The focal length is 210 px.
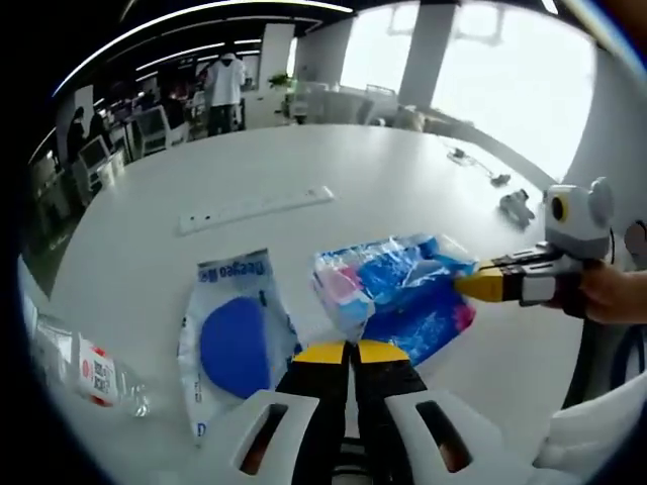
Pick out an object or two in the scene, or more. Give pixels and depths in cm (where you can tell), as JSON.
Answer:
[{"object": "white table", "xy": [334, 172], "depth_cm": 49.0}, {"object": "white power strip", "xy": [253, 208], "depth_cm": 35.0}, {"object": "crinkled blue plastic bag", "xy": [404, 298], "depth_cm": 15.0}, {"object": "clear bottle", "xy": [85, 368]}, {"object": "blue disc", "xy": [233, 340], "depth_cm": 18.1}]

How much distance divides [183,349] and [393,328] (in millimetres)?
204

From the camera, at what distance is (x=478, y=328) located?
24.0 cm

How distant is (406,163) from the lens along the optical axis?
0.624 m

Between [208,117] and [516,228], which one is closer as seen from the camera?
[516,228]

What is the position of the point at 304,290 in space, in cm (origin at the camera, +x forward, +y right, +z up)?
(25.2, -4.8, -4.9)

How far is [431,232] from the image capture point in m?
0.374

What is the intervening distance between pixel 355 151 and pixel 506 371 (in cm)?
66.7

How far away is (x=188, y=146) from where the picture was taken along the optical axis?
22.55 inches

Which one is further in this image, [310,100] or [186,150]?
[310,100]

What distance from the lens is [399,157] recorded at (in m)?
0.658

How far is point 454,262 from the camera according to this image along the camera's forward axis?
0.572 feet

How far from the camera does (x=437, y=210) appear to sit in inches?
17.29

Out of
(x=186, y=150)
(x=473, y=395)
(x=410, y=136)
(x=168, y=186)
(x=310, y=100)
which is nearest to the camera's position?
(x=473, y=395)

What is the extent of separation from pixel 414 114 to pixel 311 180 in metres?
1.789

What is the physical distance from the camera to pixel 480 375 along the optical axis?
19.2 cm

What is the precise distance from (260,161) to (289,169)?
97 millimetres

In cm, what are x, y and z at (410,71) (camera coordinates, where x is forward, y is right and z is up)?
(199.3, 86.7, 233.6)
